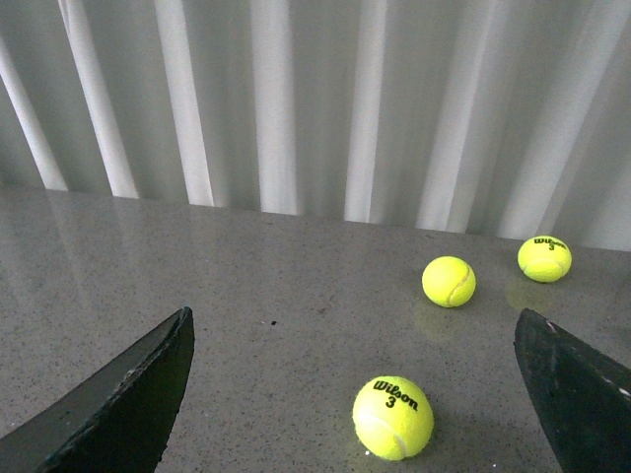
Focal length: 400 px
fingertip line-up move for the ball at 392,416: right: 0.055 metres, down: 0.215 metres
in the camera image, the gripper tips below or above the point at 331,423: above
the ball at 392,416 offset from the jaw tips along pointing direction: 0.129 metres
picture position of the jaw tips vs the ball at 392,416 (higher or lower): higher
